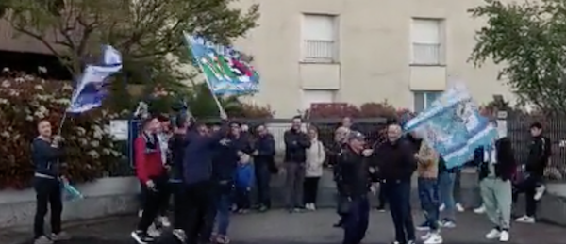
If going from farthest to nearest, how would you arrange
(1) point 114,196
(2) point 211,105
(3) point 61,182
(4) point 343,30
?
(4) point 343,30, (2) point 211,105, (1) point 114,196, (3) point 61,182

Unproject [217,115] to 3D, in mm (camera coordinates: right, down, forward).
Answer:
(-1284, -129, 21547)

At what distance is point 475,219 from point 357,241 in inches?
207

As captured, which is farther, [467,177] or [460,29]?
[460,29]

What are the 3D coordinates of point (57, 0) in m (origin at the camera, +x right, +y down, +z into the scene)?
(-4.13, -2.22, 20.09)

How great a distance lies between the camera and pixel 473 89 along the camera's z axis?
33656mm

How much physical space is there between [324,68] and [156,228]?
16.9 meters

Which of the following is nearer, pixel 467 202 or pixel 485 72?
pixel 467 202

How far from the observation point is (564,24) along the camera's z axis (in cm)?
1900

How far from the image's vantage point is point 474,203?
67.7 ft

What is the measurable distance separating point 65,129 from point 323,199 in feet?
19.7

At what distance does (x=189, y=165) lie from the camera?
1335 centimetres

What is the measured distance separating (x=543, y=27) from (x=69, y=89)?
818 cm

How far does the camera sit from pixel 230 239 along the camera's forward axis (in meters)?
15.5

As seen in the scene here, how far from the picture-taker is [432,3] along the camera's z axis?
3312 centimetres

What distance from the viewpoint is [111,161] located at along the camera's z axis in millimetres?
18359

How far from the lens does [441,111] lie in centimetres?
1494

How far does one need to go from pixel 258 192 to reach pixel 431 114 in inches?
246

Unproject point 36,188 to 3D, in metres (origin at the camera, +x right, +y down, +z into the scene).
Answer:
(-3.22, 0.87, 14.37)

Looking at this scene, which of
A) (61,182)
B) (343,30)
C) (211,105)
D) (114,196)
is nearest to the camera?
(61,182)

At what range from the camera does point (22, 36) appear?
23.1m

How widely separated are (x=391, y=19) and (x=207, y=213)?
784 inches
